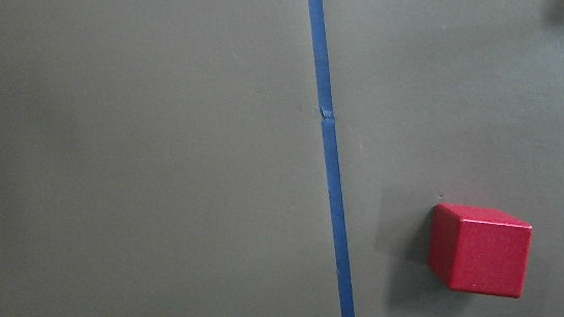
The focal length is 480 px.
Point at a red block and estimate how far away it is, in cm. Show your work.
Pixel: (479, 244)
Opposite edges: (431, 243), (527, 257)
Size in the image = sqrt((527 - 431)**2 + (257 - 243)**2) = 97 px
Physical size ~ 6.3 cm
Depth = focal length * physical size / size in the image = 480 * 6.3 / 97 = 31.2 cm
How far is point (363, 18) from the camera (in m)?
0.343
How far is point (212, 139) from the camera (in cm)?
34.8
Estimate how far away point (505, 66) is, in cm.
34.8
